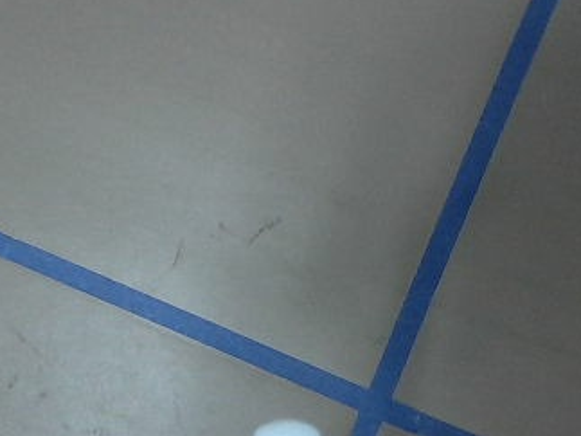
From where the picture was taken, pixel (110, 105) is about 34.7 cm away.
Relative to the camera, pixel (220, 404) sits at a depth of 35.5 cm.
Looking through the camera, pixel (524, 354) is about 34.9 cm away.
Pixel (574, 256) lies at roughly 34.6 cm from the camera.
